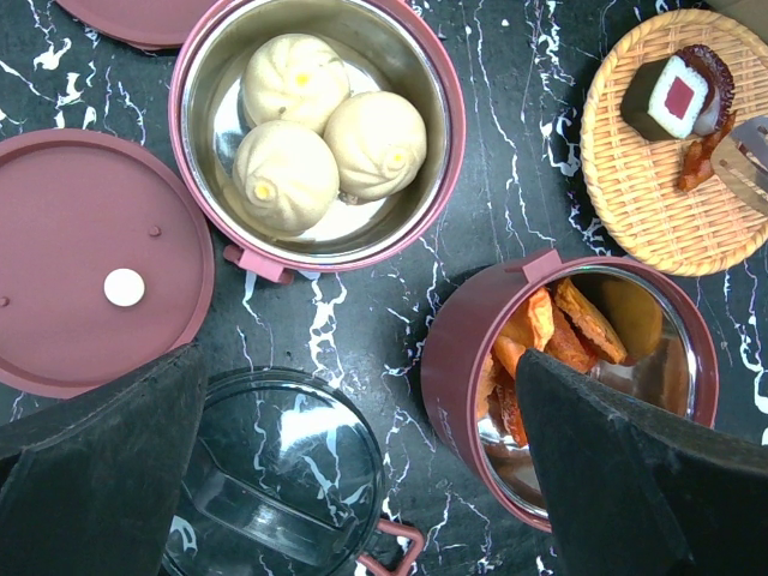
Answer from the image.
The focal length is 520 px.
- If I tell the robot to shift its gripper leftward in the camera frame, will that help it reach the red strip?
A) no B) yes
- A
- Were the flat lid moved across to the gripper's other side, would it appear right of the gripper in the image?
A) yes B) no
- A
- To slide the buns toward the flat lid, which way should I push it, left or right, from the camera's view?
A) left B) right
- A
- If the buns tows the red strip behind it, which way is the pair heading in the image, left or right?
A) right B) left
- B
